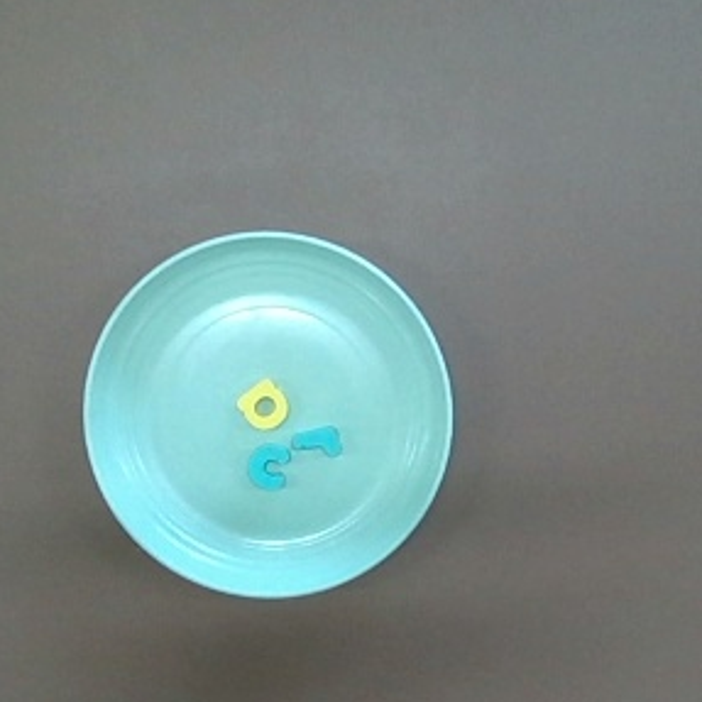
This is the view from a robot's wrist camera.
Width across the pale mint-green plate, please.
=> 197mm.
